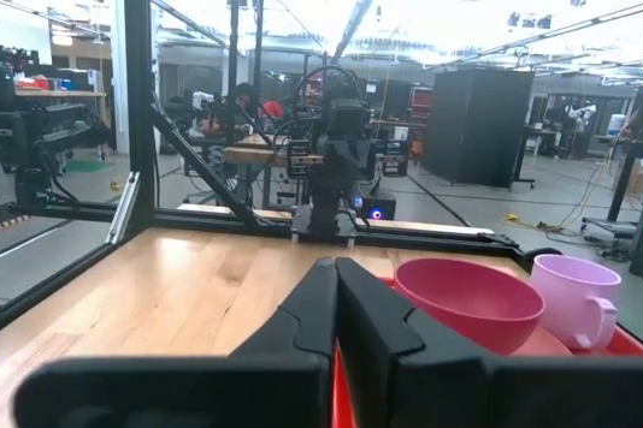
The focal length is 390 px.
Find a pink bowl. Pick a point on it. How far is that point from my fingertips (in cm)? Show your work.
Where the fingertips would meet: at (339, 281), depth ≈ 10.9 cm
Pink bowl: at (472, 296), depth ≈ 46.6 cm
Ahead = object depth − fingertip depth = 46.6 − 10.9 = 35.7 cm
Right of the fingertips ≈ 19.6 cm
Down from the fingertips ≈ 8.0 cm
Total distance = √(ahead² + right² + down²) = √(35.7² + 19.6² + 8.0²) = 41.5 cm
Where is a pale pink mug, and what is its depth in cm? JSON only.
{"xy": [576, 284], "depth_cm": 42.8}
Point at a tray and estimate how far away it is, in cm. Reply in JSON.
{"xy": [541, 346], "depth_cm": 43.1}
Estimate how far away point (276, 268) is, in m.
0.626
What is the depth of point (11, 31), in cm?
415.3
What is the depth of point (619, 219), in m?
4.083
